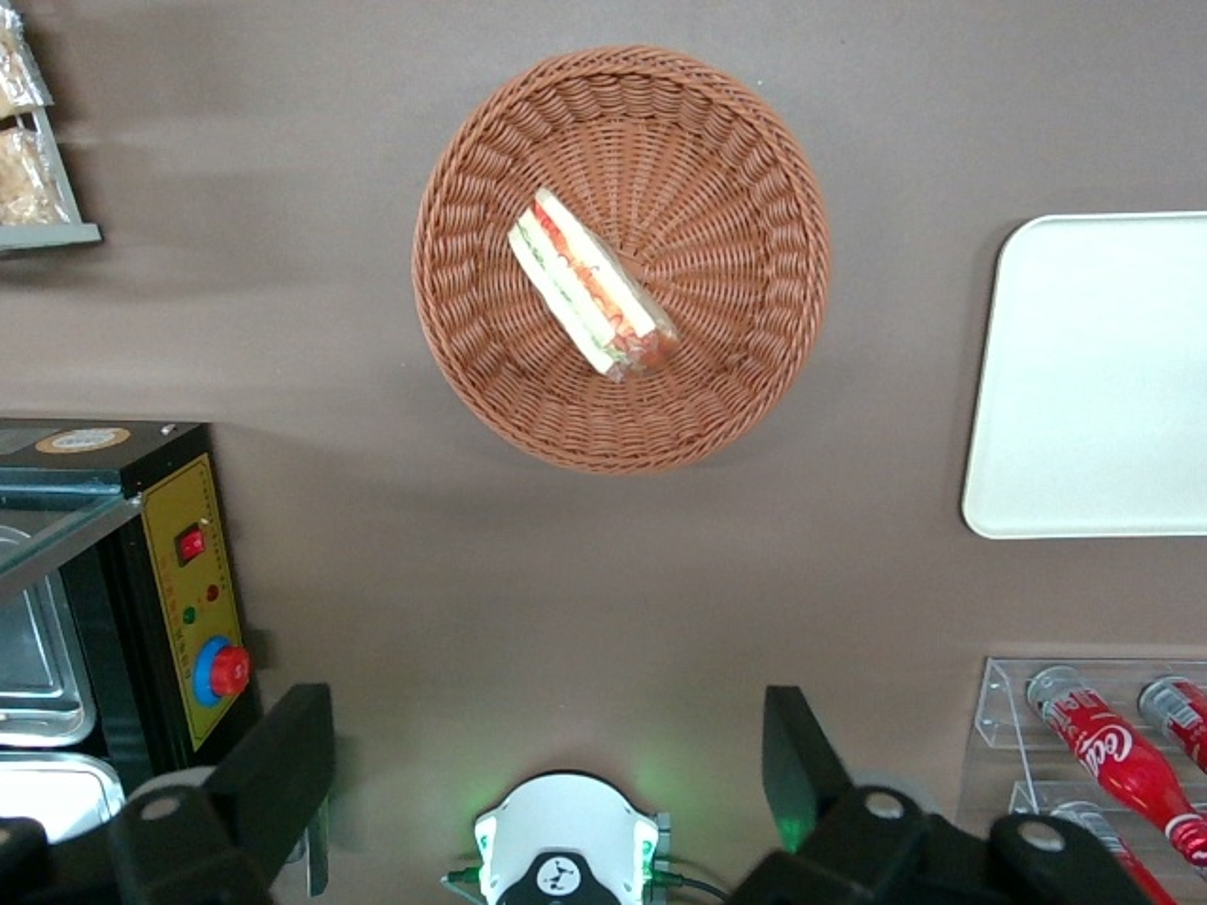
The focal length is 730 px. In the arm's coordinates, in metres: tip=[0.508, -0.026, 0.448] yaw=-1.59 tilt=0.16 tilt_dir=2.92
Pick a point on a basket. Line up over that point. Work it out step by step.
Basket: pixel (755, 340)
Going straight down, the gripper lands at: (607, 352)
Error right in the image: about 0.113 m
Error up in the image: about 0.014 m
Image right, in the arm's axes = (cos(yaw), sin(yaw)) = (cos(-1.59), sin(-1.59)) = (-0.019, -1.000)
Image up, in the arm's axes = (-sin(yaw), cos(yaw)) = (1.000, -0.019)
Move = error right * image right + error up * image up = 0.113 * (-0.019, -1.000) + 0.014 * (1.000, -0.019) = (0.012, -0.113) m
Target = tip + move = (0.508, -0.026) + (0.012, -0.113) = (0.520, -0.139) m
Length of the move = sqrt(0.012^2 + (-0.113)^2) = 0.114 m
Already lined up (within 0.02 m)? 0.114 >= 0.02, so no
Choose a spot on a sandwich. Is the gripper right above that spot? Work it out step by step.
Sandwich: pixel (589, 283)
Going straight down, the gripper lands at: (607, 352)
Error right in the image: about -0.009 m
Error up in the image: about 0.063 m
Image right, in the arm's axes = (cos(yaw), sin(yaw)) = (cos(-1.59), sin(-1.59)) = (-0.019, -1.000)
Image up, in the arm's axes = (-sin(yaw), cos(yaw)) = (1.000, -0.019)
Move = error right * image right + error up * image up = -0.009 * (-0.019, -1.000) + 0.063 * (1.000, -0.019) = (0.063, 0.008) m
Target = tip + move = (0.508, -0.026) + (0.063, 0.008) = (0.571, -0.018) m
Length of the move = sqrt(0.063^2 + 0.008^2) = 0.064 m
Lined up (within 0.02 m)? 0.064 >= 0.02, so no
